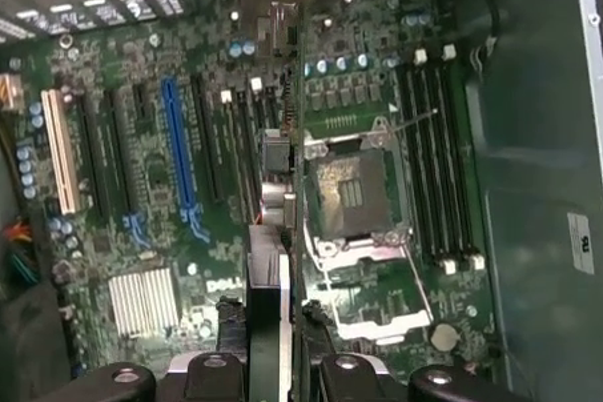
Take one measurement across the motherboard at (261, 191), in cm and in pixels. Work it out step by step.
Physical span ≈ 30.4 cm
Opposite edges: (50, 234), (470, 149)
Span in the image = √((470 - 50)² + (234 - 149)²) = 429 px
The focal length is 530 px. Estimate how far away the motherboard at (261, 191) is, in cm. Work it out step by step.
Depth = focal length · physical span / span in the image = 530 · 30.4 / 429 = 37.6 cm
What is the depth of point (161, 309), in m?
0.372
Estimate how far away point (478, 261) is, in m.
0.359
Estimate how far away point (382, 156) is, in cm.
37.2
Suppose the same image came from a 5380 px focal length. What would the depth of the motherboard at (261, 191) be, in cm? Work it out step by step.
Depth = focal length · physical span / span in the image = 5380 · 30.4 / 429 = 381.2 cm
